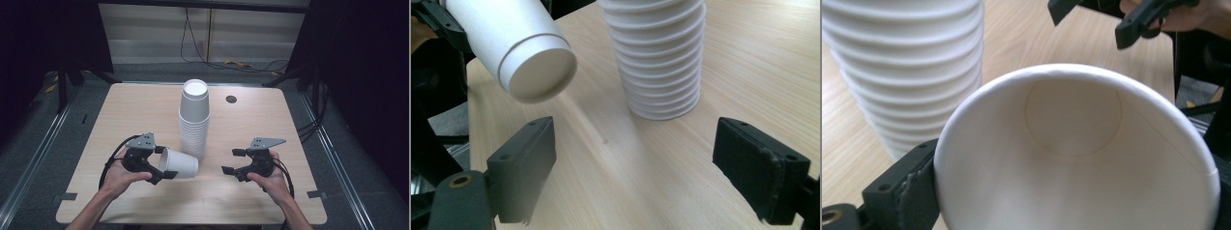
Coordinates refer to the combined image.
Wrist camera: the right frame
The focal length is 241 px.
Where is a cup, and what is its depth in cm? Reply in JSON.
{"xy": [1078, 170], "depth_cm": 12.8}
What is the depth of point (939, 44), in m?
0.120
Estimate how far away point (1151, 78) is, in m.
0.368
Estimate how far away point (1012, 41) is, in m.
0.373
